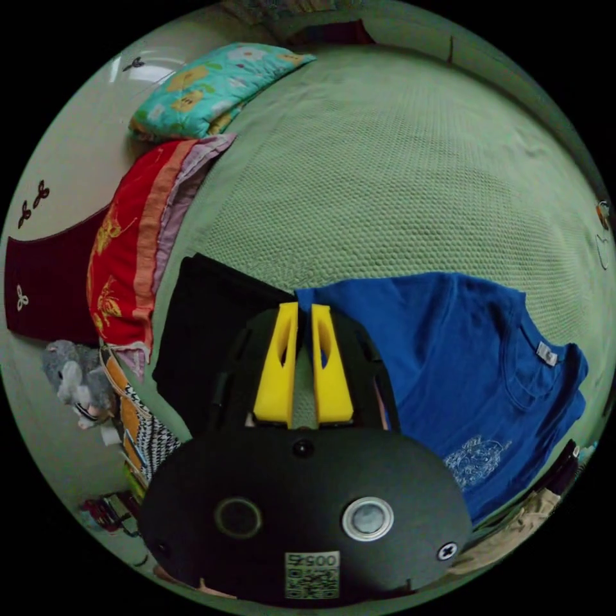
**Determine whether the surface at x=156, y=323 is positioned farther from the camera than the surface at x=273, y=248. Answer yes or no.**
yes

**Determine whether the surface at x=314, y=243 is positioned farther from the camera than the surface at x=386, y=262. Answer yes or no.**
yes

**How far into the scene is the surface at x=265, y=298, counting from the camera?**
approx. 8.1 in

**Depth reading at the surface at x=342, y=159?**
approx. 8.1 in

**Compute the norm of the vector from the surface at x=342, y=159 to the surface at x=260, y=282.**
approx. 8.4 in

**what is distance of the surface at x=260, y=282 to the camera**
approx. 8.5 in

